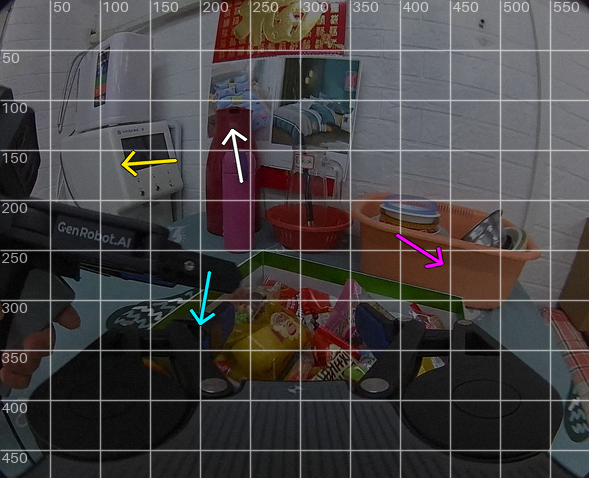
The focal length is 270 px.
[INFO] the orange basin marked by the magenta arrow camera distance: 12.9 in
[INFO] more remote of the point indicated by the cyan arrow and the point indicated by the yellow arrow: The point indicated by the yellow arrow
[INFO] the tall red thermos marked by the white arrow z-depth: 20.4 in
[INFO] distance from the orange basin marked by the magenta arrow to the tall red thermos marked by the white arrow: 17.9 in
